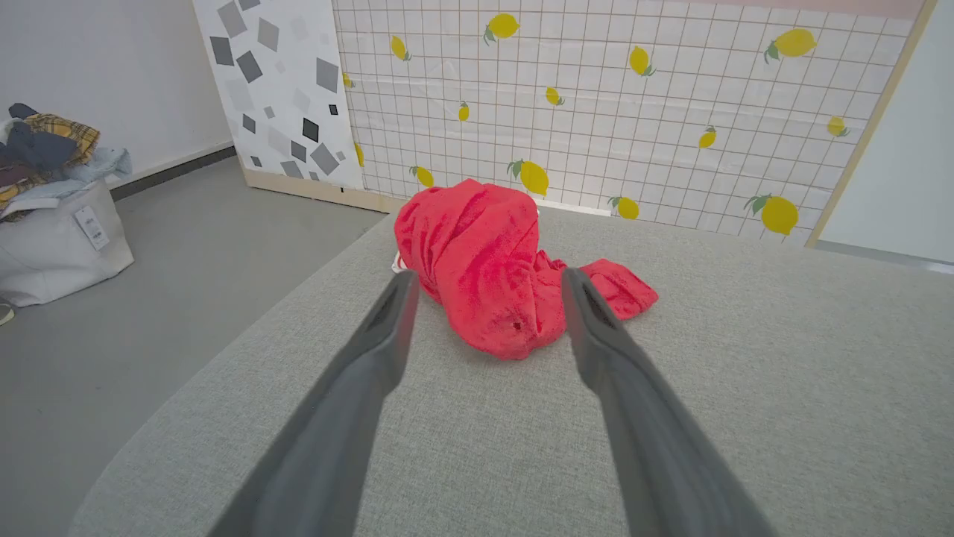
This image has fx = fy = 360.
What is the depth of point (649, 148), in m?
0.859
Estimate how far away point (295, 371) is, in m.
0.272
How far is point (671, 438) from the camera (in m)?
0.059
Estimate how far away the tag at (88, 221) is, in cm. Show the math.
Real span: about 10.7 cm
Edge pixels: (79, 209), (105, 244)
Span in the image = sqrt((105 - 79)^2 + (244 - 209)^2) = 44 px
Depth = focal length * real span / span in the image = 360 * 10.7 / 44 = 87.5 cm
